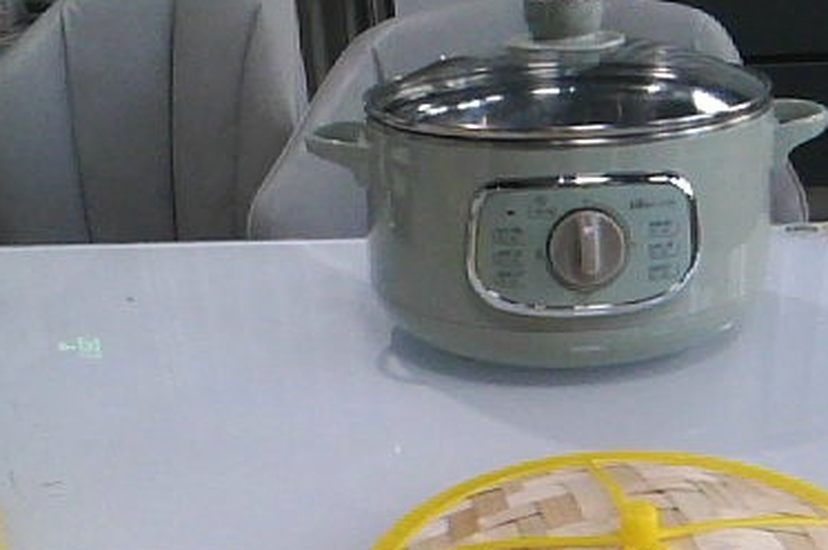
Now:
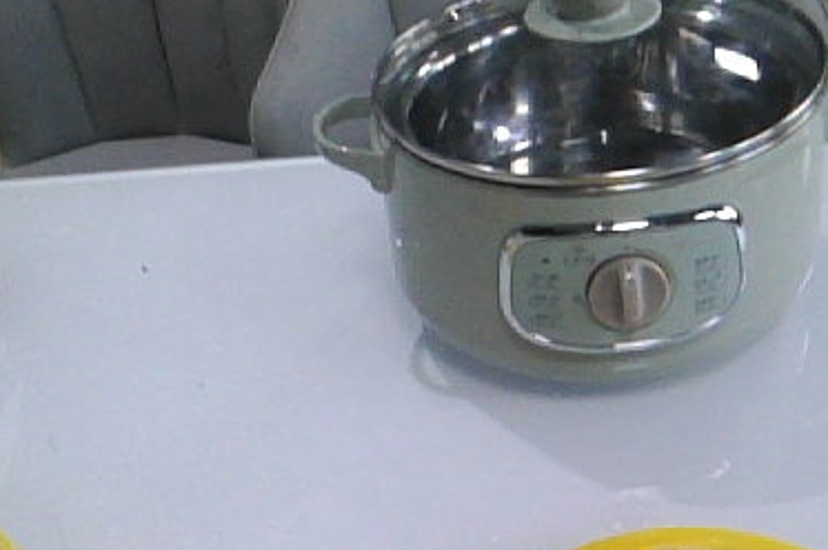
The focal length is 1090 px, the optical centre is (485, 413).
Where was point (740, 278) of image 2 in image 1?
[691, 252]
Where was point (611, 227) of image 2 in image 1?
[572, 180]
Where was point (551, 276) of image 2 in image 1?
[515, 229]
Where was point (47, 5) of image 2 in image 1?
[75, 187]
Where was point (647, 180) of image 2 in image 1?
[605, 137]
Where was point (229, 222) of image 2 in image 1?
[217, 276]
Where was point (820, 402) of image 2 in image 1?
[771, 392]
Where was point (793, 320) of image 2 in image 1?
[746, 341]
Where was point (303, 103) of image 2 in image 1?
[298, 204]
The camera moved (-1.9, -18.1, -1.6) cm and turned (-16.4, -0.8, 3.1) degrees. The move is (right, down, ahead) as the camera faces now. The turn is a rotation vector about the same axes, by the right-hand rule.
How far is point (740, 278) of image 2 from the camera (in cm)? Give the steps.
Same point in image 1: (691, 252)
Lens distortion: small
Corrected for the turn = (691, 252) rotated by (16.4, 0.8, -3.1) degrees = (708, -105)
Shift in y = -105 - 278 = -383 px
Pixels from centre = -105 - 413 = -518 px
Depth = (focal length * move down - pixels from centre * move ahead) / shift = (1090 * (-18.1) - (-518) * (-1.6)) / (-383) = (-19729 - 828.8) / (-383) = -20557.8 / (-383) = 53.7 cm
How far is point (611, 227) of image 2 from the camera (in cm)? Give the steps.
Same point in image 1: (572, 180)
Lens distortion: small
Corrected for the turn = (572, 180) rotated by (16.4, 0.8, -3.1) degrees = (575, -184)
Shift in y = -184 - 227 = -411 px
Pixels from centre = -184 - 413 = -597 px
Depth = (focal length * move down - pixels from centre * move ahead) / shift = (1090 * (-18.1) - (-597) * (-1.6)) / (-411) = (-19729 - 955.2) / (-411) = -20684.2 / (-411) = 50.3 cm
